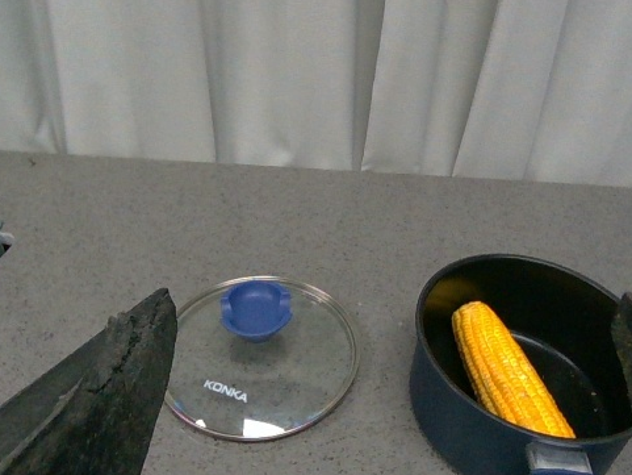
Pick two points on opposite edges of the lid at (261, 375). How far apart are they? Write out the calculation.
Real size ≈ 12.8 cm
Endpoints: (252, 440), (277, 277)
Size in pixels = √((277 − 252)² + (440 − 277)²) = 165 px
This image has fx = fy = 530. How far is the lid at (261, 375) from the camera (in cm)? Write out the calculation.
Depth = focal length × real size / size in pixels = 530 × 12.8 / 165 = 41.1 cm
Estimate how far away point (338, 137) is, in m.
0.686
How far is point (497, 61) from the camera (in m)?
0.614
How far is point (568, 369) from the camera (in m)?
0.442
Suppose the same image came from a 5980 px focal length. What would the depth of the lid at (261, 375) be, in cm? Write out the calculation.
Depth = focal length × real size / size in pixels = 5980 × 12.8 / 165 = 463.9 cm
